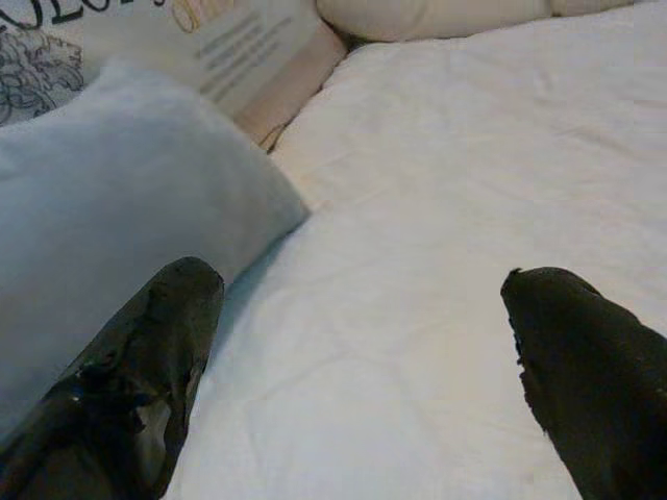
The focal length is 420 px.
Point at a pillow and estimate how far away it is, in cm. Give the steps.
Pixel: (392, 20)
Endpoints: (329, 20), (526, 20)
Size in pixels = 526 − 329 = 197 px
Actual size ≈ 42.8 cm
Depth = focal length × actual size ÷ size in pixels = 420 × 42.8 ÷ 197 = 91.2 cm
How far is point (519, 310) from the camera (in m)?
0.093
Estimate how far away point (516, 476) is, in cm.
24.5
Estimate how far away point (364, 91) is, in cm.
77.2
